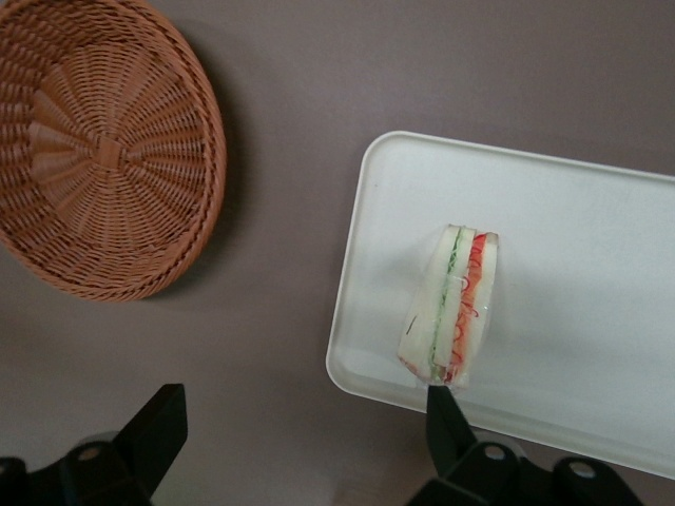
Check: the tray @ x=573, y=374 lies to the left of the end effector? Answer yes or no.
No.
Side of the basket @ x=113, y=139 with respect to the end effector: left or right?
Left.
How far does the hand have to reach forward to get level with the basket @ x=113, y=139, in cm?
27.6cm.
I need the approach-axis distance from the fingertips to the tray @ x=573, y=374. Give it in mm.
208mm.
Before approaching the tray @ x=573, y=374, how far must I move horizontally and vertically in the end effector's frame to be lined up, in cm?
Right 23.4cm, down 9.4cm.
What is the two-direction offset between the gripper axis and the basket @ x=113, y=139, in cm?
Left 21.7cm, up 13.0cm.
